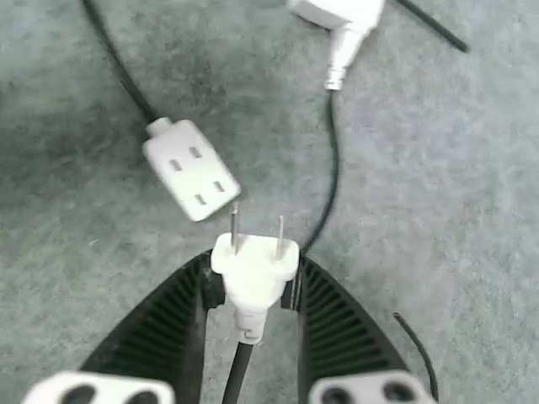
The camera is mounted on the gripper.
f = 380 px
To bring the camera into contact with one of the white block-shaped outlet socket or the white two-prong plug, which needs more travel?
a. the white two-prong plug
b. the white block-shaped outlet socket
b
Using a heat-style depth colormap where near is light and far is dark, would the white block-shaped outlet socket or the white two-prong plug be the lighter patch? Select the white two-prong plug or the white block-shaped outlet socket.
a. the white block-shaped outlet socket
b. the white two-prong plug
b
